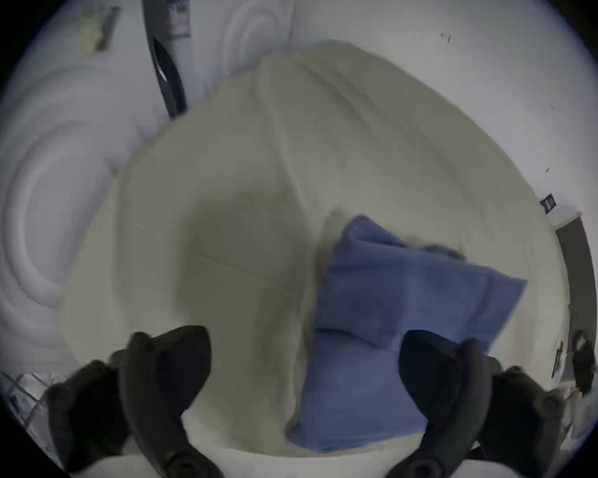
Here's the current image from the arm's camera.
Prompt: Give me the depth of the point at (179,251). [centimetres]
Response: 16.6 centimetres

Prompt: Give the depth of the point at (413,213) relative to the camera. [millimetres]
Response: 195 millimetres

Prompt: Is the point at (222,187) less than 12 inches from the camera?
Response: Yes

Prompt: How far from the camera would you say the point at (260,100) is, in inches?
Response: 9.6 inches

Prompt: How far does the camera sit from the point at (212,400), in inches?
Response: 4.9 inches

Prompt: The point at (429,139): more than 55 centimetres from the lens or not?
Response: No

